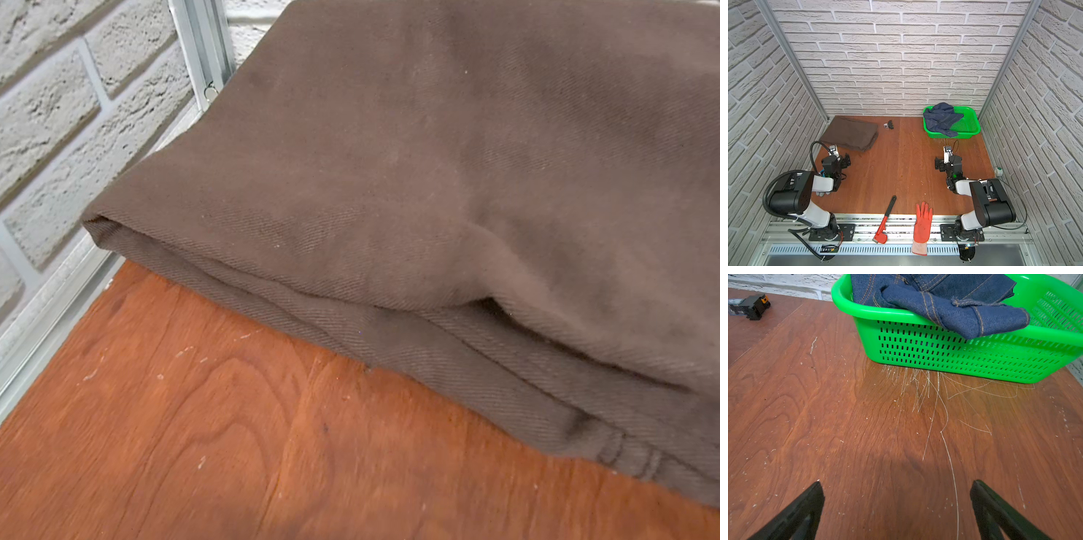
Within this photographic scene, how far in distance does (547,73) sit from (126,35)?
292 mm

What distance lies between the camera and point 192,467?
17.5 cm

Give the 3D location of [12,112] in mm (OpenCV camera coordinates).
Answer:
(-201, -84, 275)

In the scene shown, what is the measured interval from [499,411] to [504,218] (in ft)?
0.265

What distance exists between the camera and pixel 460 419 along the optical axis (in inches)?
7.25

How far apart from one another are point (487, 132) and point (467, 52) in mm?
45

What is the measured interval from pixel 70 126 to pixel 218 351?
20.3 cm

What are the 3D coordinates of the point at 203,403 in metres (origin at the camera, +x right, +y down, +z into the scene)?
(-0.065, 0.052, 0.195)

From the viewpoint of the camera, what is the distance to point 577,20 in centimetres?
24.7

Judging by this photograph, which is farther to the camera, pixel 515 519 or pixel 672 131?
pixel 672 131

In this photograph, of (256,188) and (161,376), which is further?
(256,188)

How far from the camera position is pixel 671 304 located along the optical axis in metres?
0.154

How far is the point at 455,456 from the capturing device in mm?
174

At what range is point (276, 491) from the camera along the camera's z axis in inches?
6.59

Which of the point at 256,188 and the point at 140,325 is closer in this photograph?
the point at 140,325

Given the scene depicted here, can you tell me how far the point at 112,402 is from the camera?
19.8 centimetres

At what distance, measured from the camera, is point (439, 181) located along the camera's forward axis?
25.1cm

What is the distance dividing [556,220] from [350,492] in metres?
0.126

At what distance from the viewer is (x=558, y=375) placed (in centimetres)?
16.3

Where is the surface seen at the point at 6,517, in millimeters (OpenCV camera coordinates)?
(-131, 86, 165)

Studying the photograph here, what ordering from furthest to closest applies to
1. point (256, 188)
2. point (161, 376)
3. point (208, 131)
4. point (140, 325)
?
point (208, 131)
point (256, 188)
point (140, 325)
point (161, 376)

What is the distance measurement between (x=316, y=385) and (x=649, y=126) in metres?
0.172

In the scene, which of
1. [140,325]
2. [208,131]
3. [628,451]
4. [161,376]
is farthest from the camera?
[208,131]
